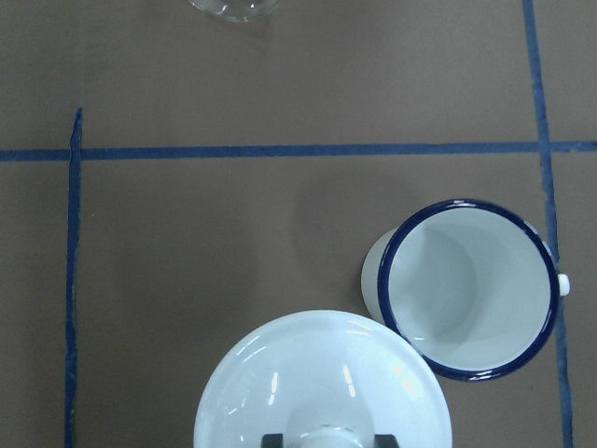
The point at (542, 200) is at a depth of 0.371 m.
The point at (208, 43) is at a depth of 0.373 m.
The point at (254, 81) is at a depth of 0.371 m.
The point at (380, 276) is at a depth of 0.255 m.
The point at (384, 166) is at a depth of 0.369 m.
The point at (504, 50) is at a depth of 0.381 m.
